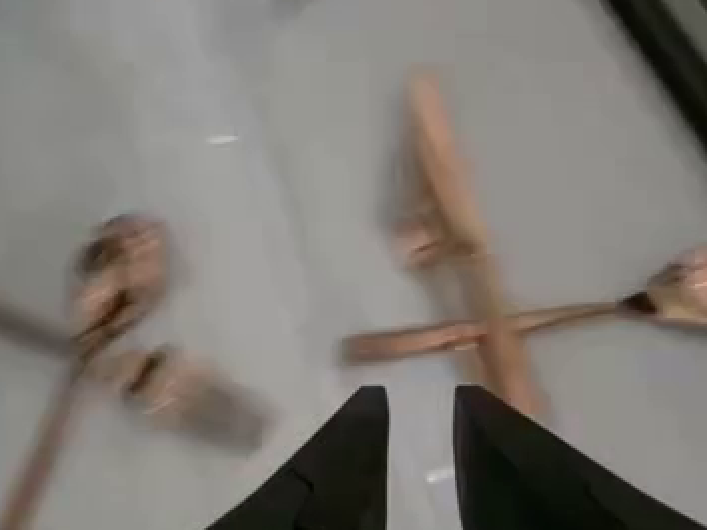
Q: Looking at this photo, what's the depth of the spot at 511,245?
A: 30.4 cm
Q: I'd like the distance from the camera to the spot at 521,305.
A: 29.0 cm
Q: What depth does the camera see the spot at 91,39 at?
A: 34.7 cm
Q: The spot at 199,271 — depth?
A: 28.6 cm
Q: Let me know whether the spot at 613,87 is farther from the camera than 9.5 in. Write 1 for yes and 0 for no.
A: 1
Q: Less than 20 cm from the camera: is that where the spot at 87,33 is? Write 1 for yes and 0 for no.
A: 0
